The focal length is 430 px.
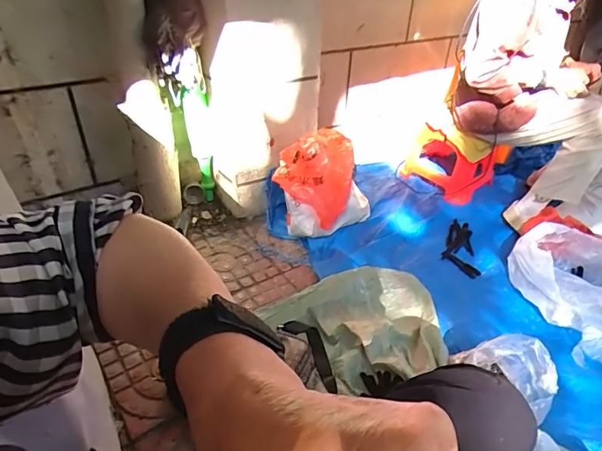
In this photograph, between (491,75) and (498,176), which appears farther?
(498,176)

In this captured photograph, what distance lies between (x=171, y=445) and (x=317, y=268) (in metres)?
0.568

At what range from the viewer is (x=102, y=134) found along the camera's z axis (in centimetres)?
124.0

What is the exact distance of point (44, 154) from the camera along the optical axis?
1.193m

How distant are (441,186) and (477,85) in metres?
0.400

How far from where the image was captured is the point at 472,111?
4.343ft

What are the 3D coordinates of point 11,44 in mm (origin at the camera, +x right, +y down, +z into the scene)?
(-641, -403, 1024)

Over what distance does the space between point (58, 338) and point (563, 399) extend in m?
1.045

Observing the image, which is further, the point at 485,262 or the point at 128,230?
the point at 485,262

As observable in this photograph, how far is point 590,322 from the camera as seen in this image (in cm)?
102.8

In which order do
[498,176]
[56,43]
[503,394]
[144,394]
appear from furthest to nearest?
1. [498,176]
2. [56,43]
3. [144,394]
4. [503,394]

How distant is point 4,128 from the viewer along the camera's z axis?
42.51 inches

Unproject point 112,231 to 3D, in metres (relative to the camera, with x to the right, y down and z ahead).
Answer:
(-0.117, 0.004, 0.281)

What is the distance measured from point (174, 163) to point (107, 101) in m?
0.234

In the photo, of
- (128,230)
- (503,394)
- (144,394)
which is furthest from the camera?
(144,394)

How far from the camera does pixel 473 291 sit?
1223 mm

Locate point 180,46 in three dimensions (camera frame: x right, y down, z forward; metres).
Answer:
(-0.277, -0.418, 1.038)

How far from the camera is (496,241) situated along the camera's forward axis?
135.6 centimetres

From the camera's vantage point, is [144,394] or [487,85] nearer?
[144,394]

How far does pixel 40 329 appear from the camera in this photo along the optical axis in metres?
0.252

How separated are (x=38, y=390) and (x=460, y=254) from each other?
1.227 meters

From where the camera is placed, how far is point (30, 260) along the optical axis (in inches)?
10.10

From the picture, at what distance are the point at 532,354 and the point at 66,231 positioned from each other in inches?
32.23
